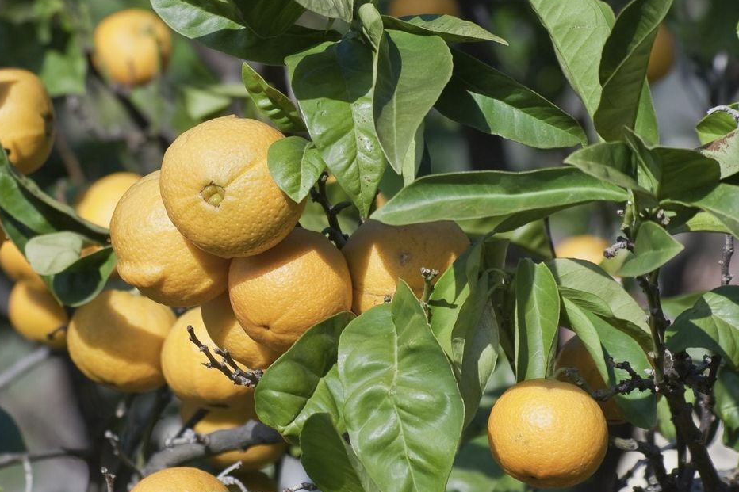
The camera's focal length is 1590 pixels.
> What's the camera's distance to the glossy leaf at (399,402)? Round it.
around 0.77 m
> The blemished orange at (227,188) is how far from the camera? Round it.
around 0.79 m
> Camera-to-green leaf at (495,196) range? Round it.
around 0.75 m
